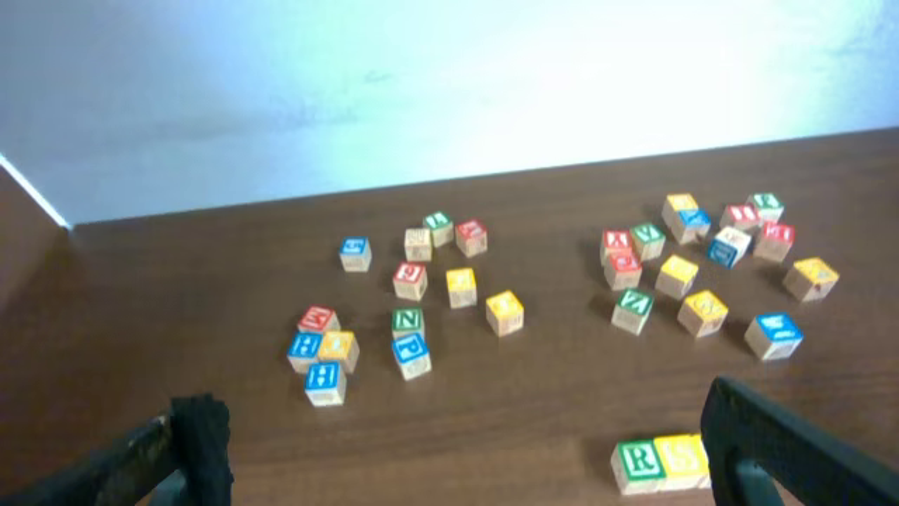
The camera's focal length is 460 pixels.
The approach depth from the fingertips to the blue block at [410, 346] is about 0.30 m.
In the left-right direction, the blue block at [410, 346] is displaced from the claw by 0.04 m to the left.
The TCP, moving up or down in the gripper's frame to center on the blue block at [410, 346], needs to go 0.21 m down.
